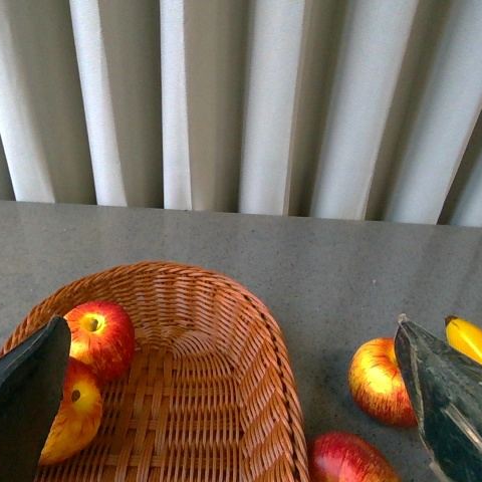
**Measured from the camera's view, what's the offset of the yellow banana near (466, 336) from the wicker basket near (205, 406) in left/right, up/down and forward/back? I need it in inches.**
right by 10.3 inches, up by 1.9 inches, forward by 2.0 inches

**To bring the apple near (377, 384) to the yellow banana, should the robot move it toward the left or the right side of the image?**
right

